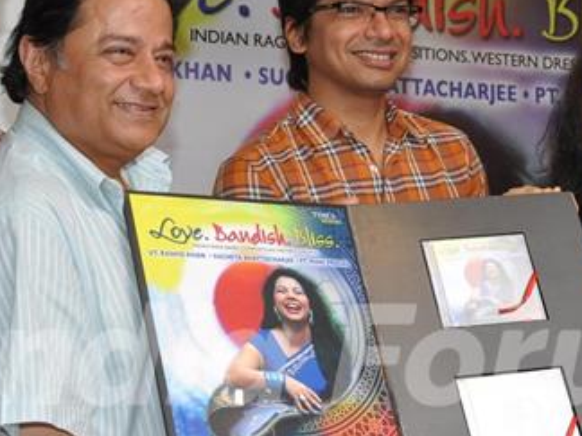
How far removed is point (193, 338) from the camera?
219cm

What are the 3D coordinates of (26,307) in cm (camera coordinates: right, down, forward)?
(-39, 13, 212)

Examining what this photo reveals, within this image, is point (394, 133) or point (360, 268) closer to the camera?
point (360, 268)

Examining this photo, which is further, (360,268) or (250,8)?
(250,8)

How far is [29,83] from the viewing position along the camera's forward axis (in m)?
2.46

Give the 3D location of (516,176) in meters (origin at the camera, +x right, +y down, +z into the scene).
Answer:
(0.83, -0.15, 5.23)

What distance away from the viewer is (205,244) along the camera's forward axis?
2.25 meters

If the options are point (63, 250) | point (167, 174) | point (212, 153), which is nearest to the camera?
point (63, 250)

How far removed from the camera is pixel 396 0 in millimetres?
3027

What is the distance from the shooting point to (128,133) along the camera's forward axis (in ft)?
7.69

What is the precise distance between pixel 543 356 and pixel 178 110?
265 cm

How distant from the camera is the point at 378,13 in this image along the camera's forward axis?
9.86 ft

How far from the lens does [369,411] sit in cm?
228

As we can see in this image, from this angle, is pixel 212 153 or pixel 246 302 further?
pixel 212 153

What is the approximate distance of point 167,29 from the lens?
7.98 feet

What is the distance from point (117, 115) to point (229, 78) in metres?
2.61

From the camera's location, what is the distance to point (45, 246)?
2151 millimetres

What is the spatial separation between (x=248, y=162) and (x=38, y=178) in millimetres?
710

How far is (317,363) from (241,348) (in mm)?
130

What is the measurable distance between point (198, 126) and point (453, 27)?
103cm

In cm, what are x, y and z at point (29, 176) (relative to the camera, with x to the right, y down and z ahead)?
(-40, -6, 222)

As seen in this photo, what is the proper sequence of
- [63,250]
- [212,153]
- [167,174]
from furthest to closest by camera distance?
[212,153] → [167,174] → [63,250]

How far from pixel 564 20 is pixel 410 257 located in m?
3.15
